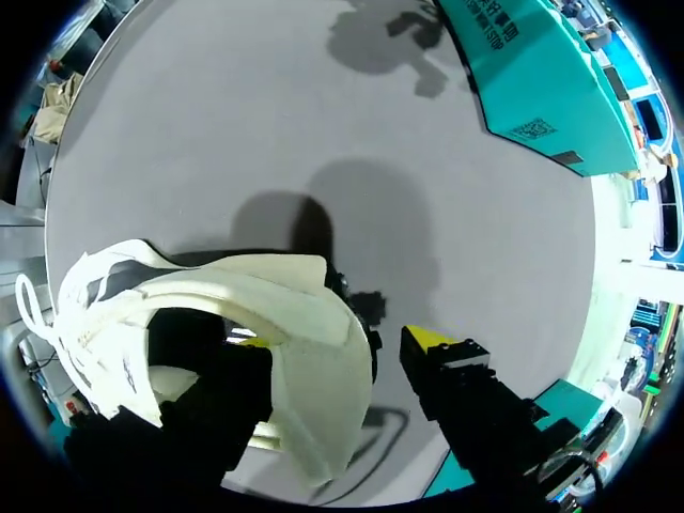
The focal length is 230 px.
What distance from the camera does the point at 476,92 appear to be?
0.18m

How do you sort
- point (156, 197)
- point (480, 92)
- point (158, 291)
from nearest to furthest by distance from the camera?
point (158, 291)
point (156, 197)
point (480, 92)

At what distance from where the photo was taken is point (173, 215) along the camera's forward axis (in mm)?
140

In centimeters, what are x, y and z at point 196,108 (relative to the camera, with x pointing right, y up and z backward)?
(-13.1, 12.0, -13.7)

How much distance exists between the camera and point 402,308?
6.70 inches

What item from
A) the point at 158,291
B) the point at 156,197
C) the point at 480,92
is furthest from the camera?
the point at 480,92

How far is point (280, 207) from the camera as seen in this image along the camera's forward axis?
0.15 meters

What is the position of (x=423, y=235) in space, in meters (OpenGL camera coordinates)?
(0.060, 0.008, -0.170)

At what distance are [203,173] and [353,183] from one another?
0.12 meters

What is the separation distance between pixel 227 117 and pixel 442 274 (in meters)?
0.22

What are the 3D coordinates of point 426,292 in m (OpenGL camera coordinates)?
(0.065, -0.037, -0.173)

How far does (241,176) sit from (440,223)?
6.26 inches

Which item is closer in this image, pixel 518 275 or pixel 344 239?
pixel 344 239

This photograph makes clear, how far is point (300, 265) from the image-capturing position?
5.38 inches

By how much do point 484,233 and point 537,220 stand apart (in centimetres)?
9.8

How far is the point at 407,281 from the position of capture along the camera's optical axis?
170 millimetres

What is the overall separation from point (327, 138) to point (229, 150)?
0.08m

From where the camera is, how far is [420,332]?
9.7cm

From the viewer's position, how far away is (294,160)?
6.04 inches

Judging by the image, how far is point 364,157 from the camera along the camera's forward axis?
0.16 metres

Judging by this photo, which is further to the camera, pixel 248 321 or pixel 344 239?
pixel 344 239

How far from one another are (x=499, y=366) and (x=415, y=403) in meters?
0.11
